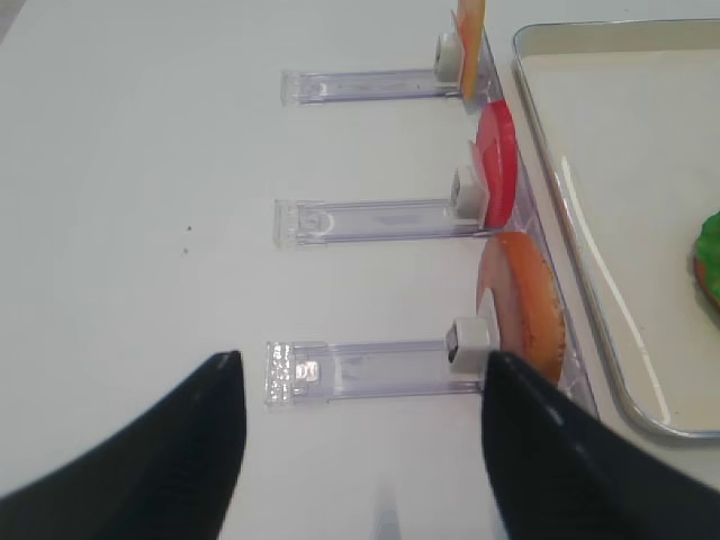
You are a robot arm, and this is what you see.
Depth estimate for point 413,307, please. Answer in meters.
0.359 meters.
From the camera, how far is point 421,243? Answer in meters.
0.388 meters.
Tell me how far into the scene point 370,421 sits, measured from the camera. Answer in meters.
0.318 meters.
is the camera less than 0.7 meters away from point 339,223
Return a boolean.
True
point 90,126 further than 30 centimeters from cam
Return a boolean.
True
